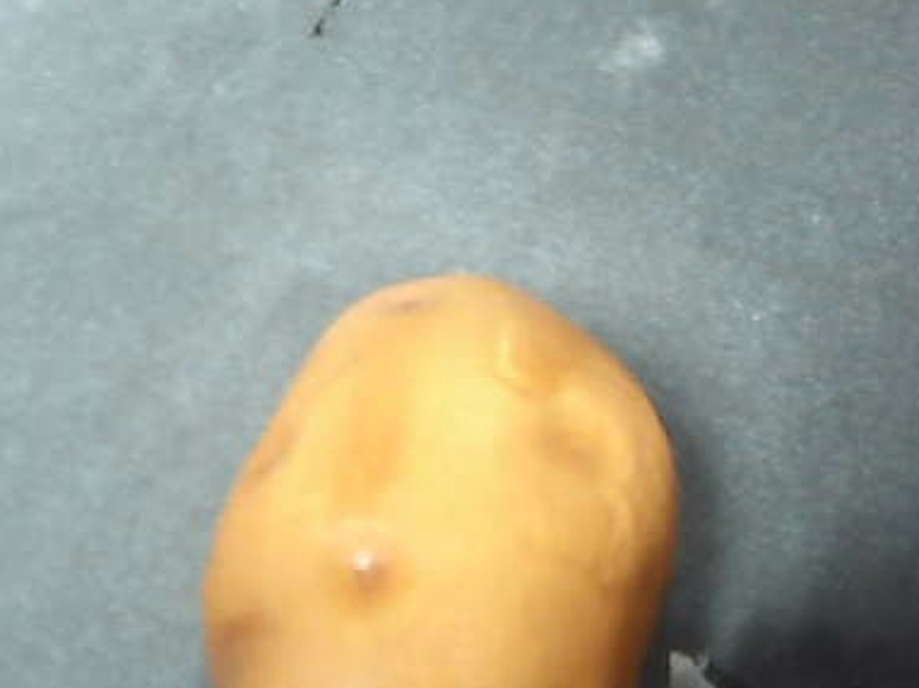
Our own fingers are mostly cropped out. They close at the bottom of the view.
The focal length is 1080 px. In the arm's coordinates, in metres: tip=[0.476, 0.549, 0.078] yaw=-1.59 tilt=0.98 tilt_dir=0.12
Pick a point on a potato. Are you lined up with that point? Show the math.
Potato: at (443, 568)
Going straight down, the gripper lands at: (319, 679)
Offset right in the image ≈ 0.017 m
Offset up in the image ≈ 0.008 m
Image right, in the arm's axes = (cos(yaw), sin(yaw)) = (cos(-1.59), sin(-1.59)) = (-0.019, -1.000)
Image up, in the arm's axes = (-sin(yaw), cos(yaw)) = (1.000, -0.019)
Move = offset right × image right + offset up × image up = 0.017 × (-0.019, -1.000) + 0.008 × (1.000, -0.019) = (0.008, -0.017) m
New position = tip + move = (0.476, 0.549) + (0.008, -0.017) = (0.484, 0.532) m
Length of the move = √(0.008² + (-0.017)²) = 0.019 m
Lined up (within 0.02 m)? 0.019 < 0.02, so yes
